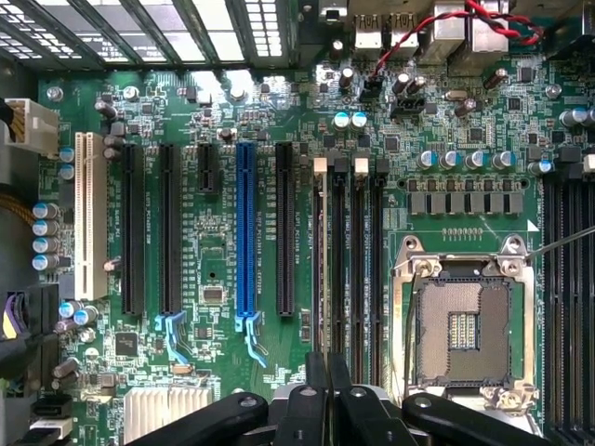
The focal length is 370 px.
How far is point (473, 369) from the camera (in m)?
0.20
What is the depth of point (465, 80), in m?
0.20
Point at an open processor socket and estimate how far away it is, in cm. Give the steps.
Position in the image: (461, 329)
Edge pixels: (393, 325), (534, 324)
Apparent size = √((534 - 393)² + (325 - 324)²) = 141 px
Real size ≈ 7.7 cm
Depth = focal length × real size / apparent size = 370 × 7.7 / 141 = 20.2 cm
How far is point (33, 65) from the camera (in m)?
0.19
